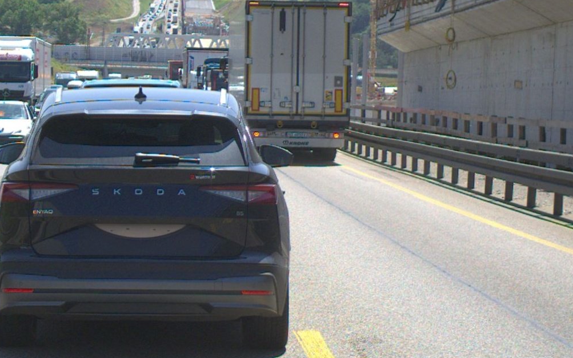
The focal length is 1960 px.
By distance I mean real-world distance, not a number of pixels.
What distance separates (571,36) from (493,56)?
1201 centimetres

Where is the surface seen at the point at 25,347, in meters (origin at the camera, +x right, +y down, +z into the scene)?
(-1.52, 0.98, 11.40)

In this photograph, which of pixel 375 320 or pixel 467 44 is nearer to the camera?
pixel 375 320

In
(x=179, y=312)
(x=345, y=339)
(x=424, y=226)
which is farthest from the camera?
(x=424, y=226)

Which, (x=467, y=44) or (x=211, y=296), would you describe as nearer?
(x=211, y=296)

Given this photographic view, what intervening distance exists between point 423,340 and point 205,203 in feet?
8.51

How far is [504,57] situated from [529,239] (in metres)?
35.4

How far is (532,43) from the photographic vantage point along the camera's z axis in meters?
53.3

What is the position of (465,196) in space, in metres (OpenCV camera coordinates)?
(2.95, 0.28, 32.52)

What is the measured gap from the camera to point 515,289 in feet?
54.0

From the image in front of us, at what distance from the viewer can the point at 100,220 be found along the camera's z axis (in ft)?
35.5

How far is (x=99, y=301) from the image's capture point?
35.4 feet

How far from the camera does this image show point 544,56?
51.3 metres

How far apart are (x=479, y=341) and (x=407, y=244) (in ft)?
28.4

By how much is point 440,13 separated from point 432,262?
44612 millimetres

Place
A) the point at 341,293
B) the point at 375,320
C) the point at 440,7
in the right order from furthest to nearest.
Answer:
the point at 440,7 > the point at 341,293 > the point at 375,320

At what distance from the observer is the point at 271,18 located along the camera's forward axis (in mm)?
47281

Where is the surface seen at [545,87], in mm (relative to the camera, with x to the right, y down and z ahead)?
(6697, -2377, 51154)

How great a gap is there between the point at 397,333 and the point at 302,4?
34.5 metres

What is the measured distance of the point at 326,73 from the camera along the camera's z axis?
47680 millimetres

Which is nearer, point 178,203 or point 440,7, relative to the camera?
point 178,203

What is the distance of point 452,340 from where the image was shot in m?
12.9

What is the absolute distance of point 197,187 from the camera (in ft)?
35.4
